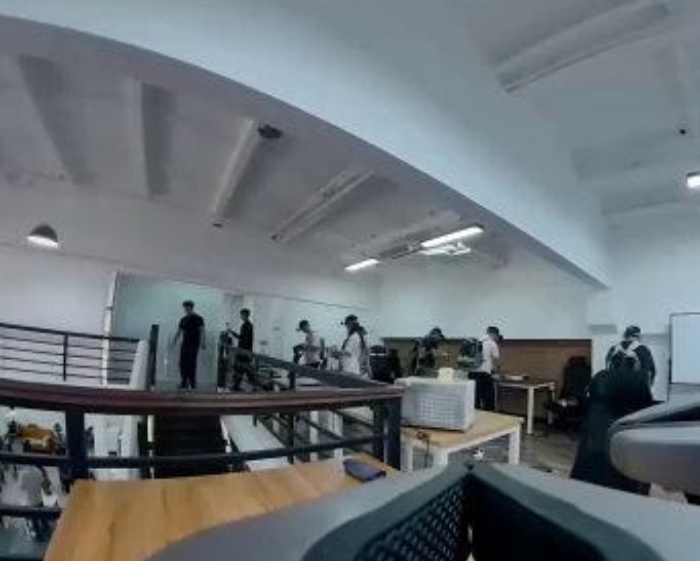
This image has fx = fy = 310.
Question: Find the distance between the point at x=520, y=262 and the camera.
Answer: Looks like 4.598 metres.

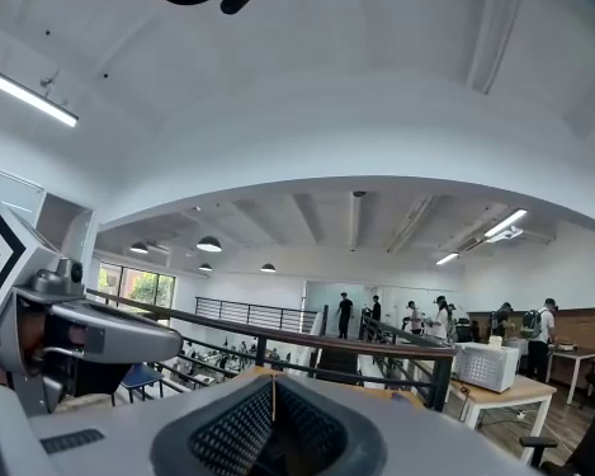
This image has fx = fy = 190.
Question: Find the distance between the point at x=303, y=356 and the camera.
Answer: Looks like 3.899 metres.

